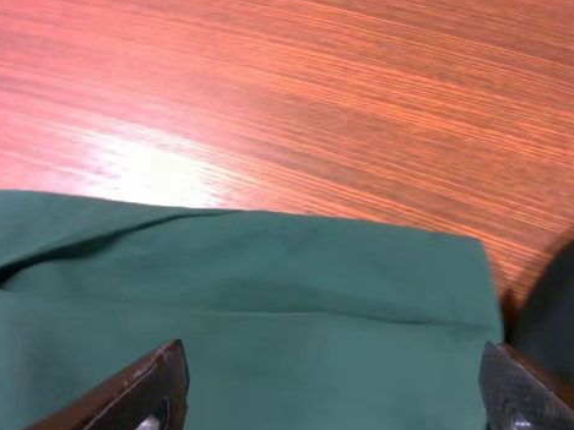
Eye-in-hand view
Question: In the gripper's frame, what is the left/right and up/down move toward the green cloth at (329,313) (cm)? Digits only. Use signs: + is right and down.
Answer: -0.8, 6.6

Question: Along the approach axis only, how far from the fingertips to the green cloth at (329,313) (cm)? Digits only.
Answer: 10.2

